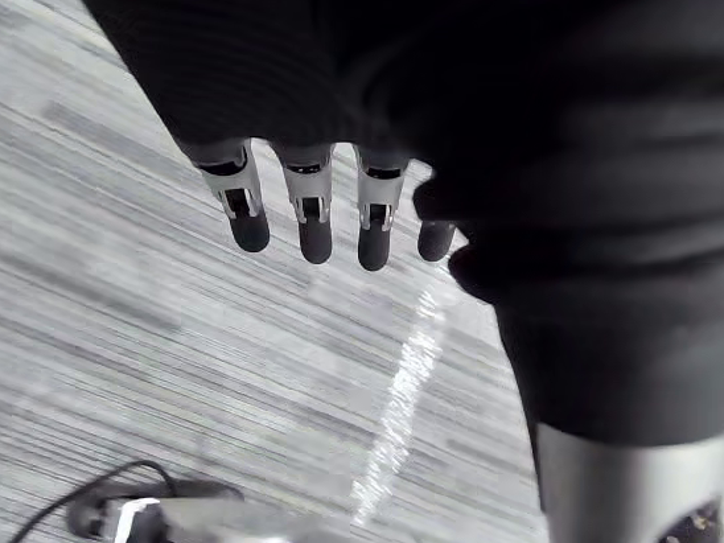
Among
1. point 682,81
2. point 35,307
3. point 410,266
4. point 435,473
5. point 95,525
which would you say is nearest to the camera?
point 682,81

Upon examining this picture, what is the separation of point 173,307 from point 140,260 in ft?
0.26

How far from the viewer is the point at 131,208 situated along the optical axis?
1.856 ft

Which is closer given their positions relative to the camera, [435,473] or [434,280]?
[435,473]

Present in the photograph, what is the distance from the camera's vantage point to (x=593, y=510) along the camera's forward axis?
59mm

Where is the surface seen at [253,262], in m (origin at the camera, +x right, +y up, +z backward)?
(-0.162, 0.012, -0.589)

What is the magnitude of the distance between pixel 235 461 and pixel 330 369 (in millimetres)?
174

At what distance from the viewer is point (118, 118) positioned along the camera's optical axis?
1.974 feet

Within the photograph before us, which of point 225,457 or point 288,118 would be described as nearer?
point 288,118

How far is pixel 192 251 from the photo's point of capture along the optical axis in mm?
570

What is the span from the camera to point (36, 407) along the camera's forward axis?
0.46m

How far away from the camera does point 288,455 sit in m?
0.52

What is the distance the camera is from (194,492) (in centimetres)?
47.8

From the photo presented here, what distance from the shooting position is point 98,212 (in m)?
0.55

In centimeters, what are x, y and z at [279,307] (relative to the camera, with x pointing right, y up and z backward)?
(-12.1, -5.4, -57.9)

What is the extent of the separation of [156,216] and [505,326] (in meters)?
0.60

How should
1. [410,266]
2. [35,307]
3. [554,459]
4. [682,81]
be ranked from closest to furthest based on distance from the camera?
[682,81], [554,459], [35,307], [410,266]

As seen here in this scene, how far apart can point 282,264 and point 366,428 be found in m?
0.27

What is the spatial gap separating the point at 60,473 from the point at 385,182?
0.54 m

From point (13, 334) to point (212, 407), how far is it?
0.25 metres

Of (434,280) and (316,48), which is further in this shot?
(434,280)

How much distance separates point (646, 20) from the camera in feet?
0.13

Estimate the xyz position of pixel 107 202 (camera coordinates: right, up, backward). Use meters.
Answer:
(-0.355, 0.095, -0.559)
